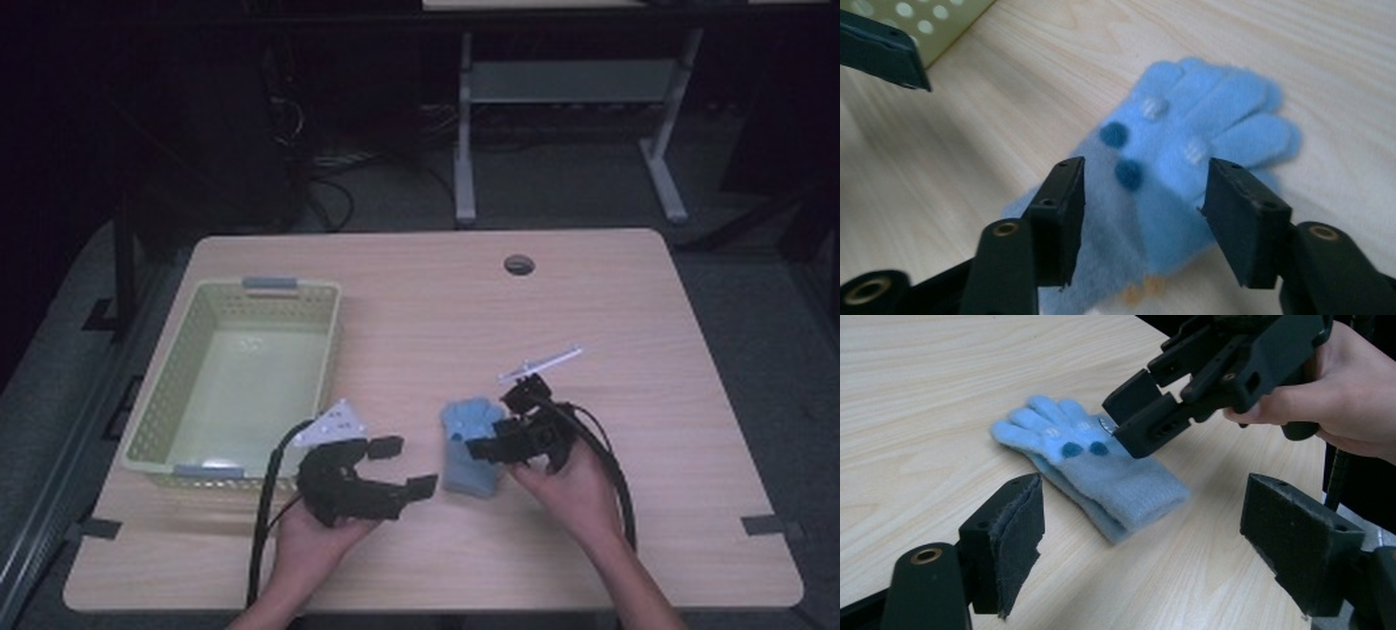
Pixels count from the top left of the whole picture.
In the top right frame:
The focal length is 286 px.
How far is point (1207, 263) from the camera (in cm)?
12.7
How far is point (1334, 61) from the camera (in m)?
0.138
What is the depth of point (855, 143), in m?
0.222
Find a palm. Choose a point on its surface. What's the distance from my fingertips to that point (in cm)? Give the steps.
Where the fingertips would meet: at (1139, 174), depth ≈ 11.2 cm
Palm: at (1147, 209), depth ≈ 12.4 cm
Forward = object depth - fingertip depth = 12.4 - 11.2 = 1.2 cm
Right of the fingertips ≈ 0.4 cm
Down from the fingertips ≈ 1.6 cm
Distance = √(forward² + right² + down²) = √(1.2² + 0.4² + 1.6²) = 2.0 cm
